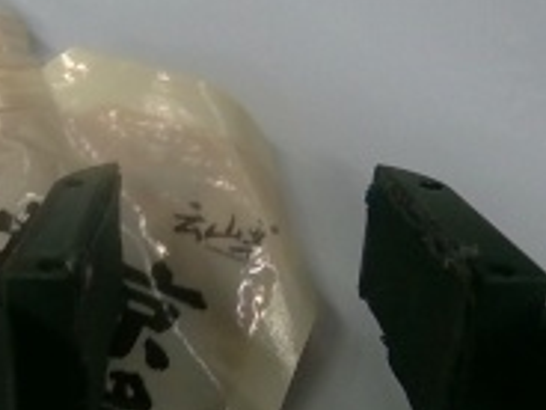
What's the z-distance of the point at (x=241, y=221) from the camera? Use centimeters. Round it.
11cm
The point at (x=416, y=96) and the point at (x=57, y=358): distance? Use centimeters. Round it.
10cm
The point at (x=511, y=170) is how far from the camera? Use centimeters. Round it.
14cm
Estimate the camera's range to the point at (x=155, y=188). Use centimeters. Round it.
11cm
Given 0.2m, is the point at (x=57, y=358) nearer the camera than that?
yep
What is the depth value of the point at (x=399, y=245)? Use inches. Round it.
4in
